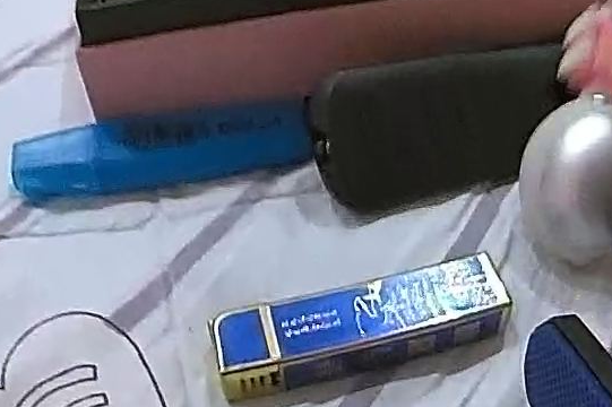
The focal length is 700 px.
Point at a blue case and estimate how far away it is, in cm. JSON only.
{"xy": [160, 145], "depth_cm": 23.0}
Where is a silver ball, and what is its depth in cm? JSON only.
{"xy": [582, 182], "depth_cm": 17.2}
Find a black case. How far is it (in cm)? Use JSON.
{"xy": [430, 124], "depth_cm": 21.2}
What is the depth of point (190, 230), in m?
0.22
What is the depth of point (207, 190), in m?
0.23
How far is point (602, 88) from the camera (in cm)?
19.6
